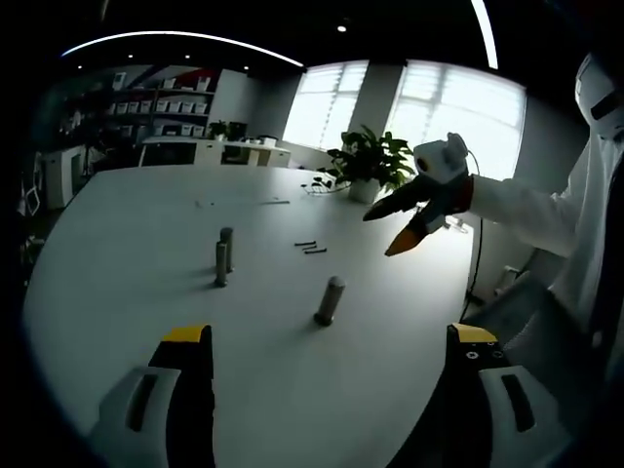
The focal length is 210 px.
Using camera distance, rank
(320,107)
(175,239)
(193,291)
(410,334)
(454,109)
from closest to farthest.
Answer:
(193,291), (410,334), (175,239), (454,109), (320,107)

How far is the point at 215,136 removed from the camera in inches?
104.80

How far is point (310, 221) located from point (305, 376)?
0.419 meters

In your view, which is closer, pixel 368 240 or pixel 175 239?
pixel 175 239

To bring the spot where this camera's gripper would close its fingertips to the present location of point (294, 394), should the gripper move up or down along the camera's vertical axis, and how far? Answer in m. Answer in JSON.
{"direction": "down", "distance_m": 0.089}

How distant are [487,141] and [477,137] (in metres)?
0.141

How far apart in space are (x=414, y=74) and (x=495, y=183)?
2.961m

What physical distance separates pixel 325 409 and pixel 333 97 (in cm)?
395.9

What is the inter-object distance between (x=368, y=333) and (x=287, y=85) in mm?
5259

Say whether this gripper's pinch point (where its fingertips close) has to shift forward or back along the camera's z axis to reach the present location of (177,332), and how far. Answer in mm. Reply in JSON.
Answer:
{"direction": "back", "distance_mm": 41}

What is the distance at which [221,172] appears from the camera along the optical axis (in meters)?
0.808

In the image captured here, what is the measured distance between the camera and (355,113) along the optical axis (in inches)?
106.65

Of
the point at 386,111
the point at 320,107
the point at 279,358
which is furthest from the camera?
the point at 320,107

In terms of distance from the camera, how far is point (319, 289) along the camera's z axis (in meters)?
0.309

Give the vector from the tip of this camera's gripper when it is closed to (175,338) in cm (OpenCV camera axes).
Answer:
(-7.4, -1.1, -4.6)

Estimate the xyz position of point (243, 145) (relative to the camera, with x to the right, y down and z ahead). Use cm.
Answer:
(-132.1, -147.4, 288.1)

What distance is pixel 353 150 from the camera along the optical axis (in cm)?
93.7

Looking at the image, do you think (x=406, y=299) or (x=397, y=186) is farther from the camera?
(x=397, y=186)

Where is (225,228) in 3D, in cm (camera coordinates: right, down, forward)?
(-13.8, -1.2, 26.1)

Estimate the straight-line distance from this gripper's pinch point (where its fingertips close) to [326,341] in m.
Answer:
0.124

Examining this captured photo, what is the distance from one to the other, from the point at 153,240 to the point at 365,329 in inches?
14.93

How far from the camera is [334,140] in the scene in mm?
3199

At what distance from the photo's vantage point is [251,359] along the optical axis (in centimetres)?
17.2

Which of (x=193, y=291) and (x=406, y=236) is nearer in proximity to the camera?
(x=193, y=291)

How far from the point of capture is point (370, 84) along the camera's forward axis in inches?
95.89

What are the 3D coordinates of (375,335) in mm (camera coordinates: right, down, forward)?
(67, 131, 247)

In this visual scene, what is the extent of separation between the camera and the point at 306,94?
137.72 inches
